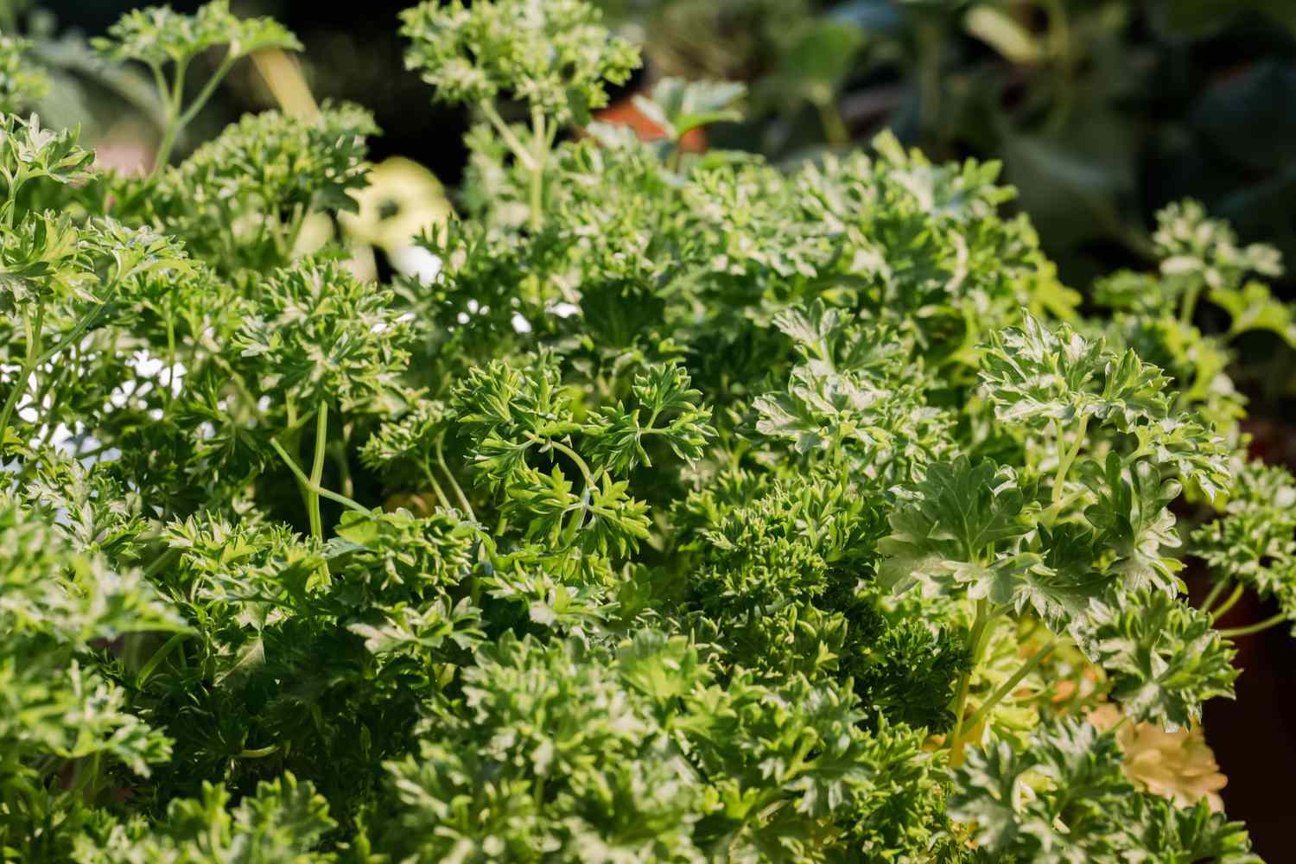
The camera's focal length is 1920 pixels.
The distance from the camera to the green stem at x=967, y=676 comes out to 428 mm.
